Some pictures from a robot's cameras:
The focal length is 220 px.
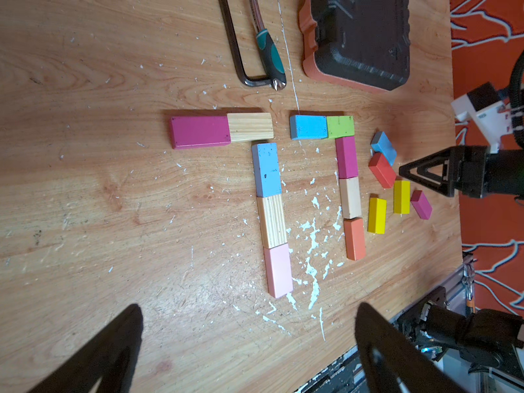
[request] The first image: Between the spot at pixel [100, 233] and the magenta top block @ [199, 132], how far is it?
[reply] roughly 127 millimeters
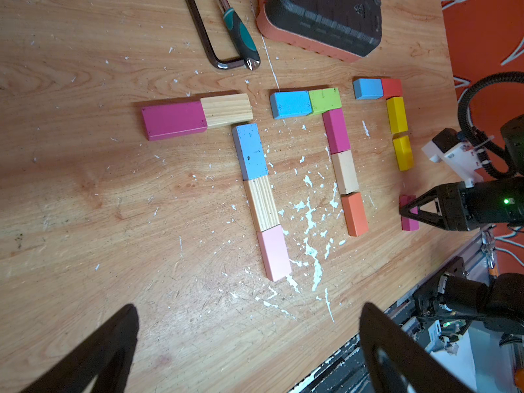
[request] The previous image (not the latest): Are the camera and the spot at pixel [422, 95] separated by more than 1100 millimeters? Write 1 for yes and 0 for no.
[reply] 0
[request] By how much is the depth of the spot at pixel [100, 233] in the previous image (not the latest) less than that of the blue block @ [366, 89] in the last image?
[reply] 188 millimeters
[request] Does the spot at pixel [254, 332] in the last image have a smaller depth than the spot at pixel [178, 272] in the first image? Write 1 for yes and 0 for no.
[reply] 0
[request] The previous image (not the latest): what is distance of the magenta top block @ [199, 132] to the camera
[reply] roughly 220 millimeters
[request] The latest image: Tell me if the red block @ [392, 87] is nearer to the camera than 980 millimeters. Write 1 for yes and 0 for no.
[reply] 1
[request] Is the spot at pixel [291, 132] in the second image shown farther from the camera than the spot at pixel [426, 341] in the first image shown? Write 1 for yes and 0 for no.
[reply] 0
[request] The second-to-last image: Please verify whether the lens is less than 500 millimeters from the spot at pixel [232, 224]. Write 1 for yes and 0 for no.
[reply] 1
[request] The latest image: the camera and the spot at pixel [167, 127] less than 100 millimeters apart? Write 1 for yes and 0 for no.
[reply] 0
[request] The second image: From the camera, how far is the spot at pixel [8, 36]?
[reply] roughly 163 millimeters
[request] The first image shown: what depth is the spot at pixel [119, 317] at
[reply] roughly 81 millimeters
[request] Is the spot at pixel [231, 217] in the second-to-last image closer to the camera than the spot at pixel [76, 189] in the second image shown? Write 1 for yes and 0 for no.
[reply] 0
